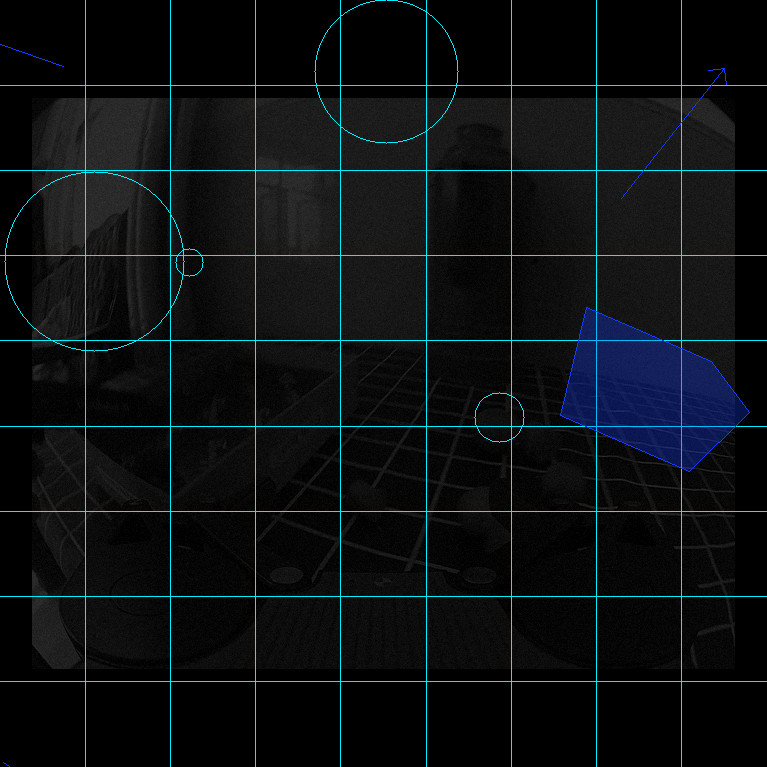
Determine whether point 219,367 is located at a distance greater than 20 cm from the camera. yes
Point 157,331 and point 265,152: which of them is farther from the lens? Point 157,331, I'd say.
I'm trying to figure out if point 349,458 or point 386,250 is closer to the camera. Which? Point 349,458 is in front.
